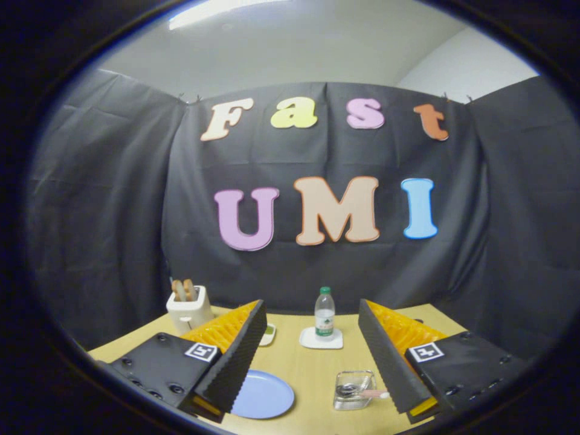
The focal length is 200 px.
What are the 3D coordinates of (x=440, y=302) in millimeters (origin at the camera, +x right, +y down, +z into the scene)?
(684, 460, 641)

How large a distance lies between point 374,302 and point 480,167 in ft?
3.070

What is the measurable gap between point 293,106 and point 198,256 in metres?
0.970

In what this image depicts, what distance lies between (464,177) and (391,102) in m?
0.576

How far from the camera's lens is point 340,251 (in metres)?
0.771

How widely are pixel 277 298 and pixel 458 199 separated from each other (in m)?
0.977

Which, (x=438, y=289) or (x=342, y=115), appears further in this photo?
(x=342, y=115)

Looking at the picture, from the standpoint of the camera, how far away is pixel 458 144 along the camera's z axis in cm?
66.7

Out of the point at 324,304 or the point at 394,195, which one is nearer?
the point at 324,304

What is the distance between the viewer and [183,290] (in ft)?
1.842

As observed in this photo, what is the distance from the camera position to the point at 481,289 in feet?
1.811

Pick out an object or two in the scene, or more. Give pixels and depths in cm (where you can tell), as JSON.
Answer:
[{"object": "small wire cutlery holder", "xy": [353, 389]}, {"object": "white coaster", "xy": [321, 339], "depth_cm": 50.3}, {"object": "white toaster", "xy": [189, 308], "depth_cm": 47.7}, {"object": "round light-blue plate", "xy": [264, 396]}, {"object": "wooden table", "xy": [315, 368], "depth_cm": 37.1}, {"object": "small dish", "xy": [269, 334]}]

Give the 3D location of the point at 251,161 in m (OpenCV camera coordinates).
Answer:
(-0.183, -0.294, 0.873)

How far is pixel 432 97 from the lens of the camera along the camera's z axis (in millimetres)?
704

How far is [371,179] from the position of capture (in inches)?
30.14

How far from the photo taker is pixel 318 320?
1.684 feet

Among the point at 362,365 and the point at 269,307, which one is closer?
the point at 362,365

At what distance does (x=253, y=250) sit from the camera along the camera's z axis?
839mm
